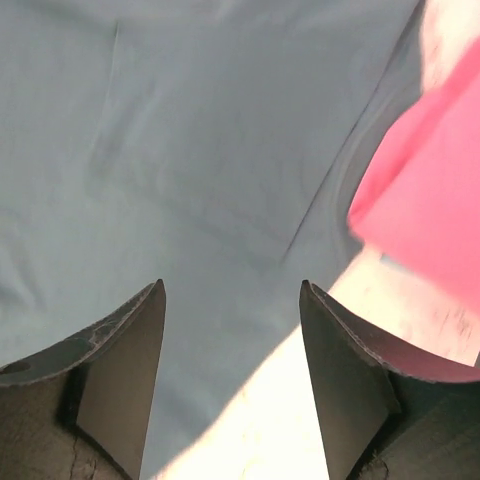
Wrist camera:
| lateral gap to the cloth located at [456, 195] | 17.3 centimeters right |
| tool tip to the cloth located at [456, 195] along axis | 13.9 centimeters |
